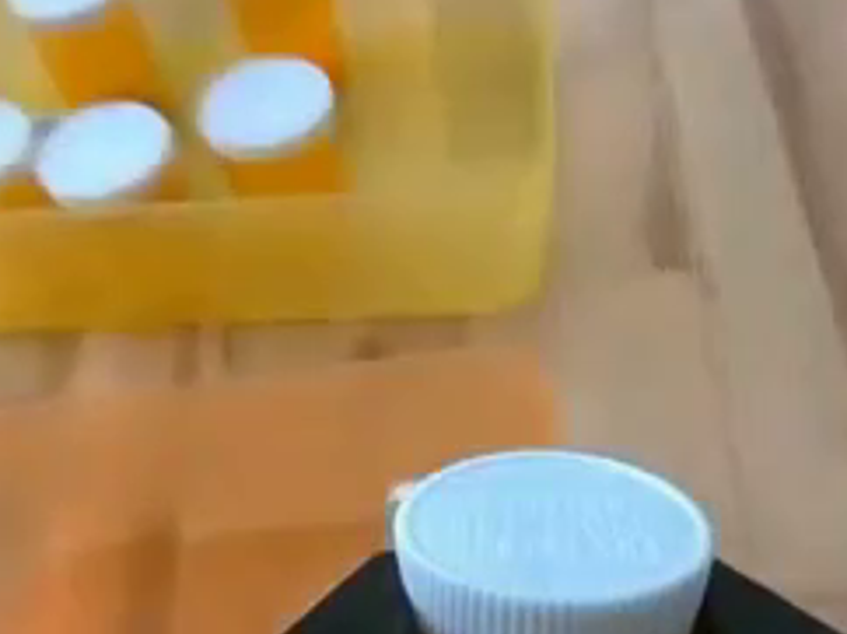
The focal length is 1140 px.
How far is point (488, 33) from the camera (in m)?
0.506
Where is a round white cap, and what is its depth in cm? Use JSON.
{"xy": [110, 145], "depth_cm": 38.4}
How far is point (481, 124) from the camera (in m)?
0.472
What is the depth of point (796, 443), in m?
0.371
